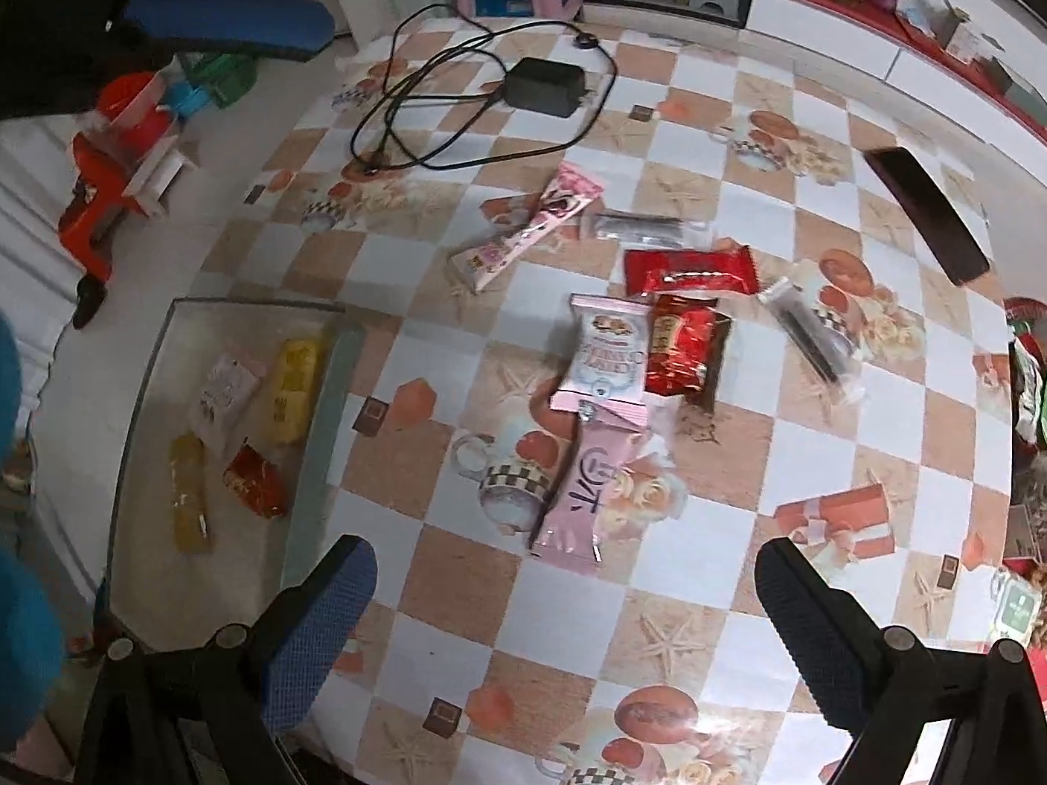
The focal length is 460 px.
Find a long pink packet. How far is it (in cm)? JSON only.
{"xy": [565, 542], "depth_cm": 22.9}
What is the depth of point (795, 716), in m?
0.201
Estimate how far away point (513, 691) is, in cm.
21.5
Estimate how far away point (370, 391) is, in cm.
26.3
